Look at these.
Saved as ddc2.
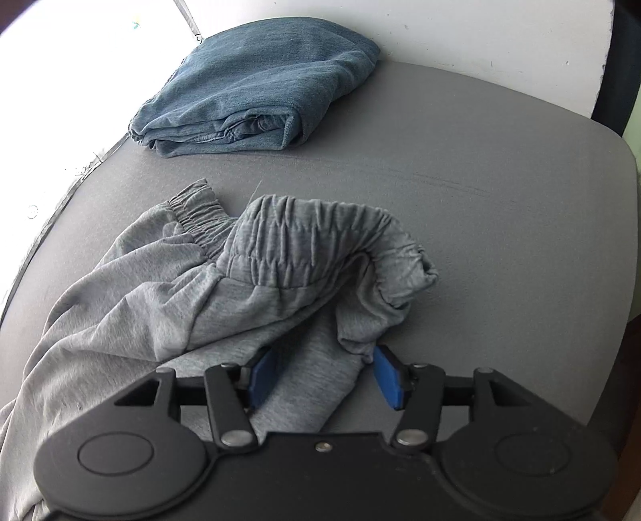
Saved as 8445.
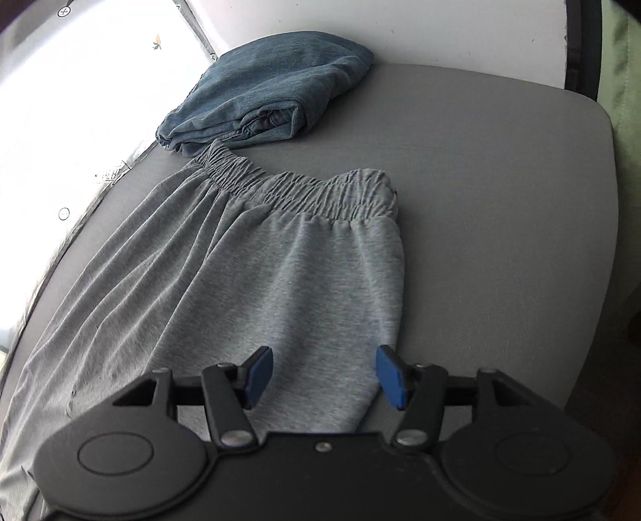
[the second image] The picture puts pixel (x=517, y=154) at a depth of 21.0 cm.
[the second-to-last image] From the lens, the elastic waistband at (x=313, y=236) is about 12.2 cm away.
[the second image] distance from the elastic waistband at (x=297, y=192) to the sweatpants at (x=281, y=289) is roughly 9.5 cm
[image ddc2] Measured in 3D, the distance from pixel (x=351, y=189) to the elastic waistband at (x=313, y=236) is 12.4 cm.
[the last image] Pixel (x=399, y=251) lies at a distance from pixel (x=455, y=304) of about 4.9 cm.
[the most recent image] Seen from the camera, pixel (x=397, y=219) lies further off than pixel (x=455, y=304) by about 4.6 cm.
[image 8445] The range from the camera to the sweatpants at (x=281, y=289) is 20.1 cm.
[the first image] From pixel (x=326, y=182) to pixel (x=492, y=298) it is 15.8 cm.
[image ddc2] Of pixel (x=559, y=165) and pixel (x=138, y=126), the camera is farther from pixel (x=138, y=126).
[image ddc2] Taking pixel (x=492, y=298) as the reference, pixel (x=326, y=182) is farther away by 7.5 cm.
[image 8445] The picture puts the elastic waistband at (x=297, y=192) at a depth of 25.0 cm.
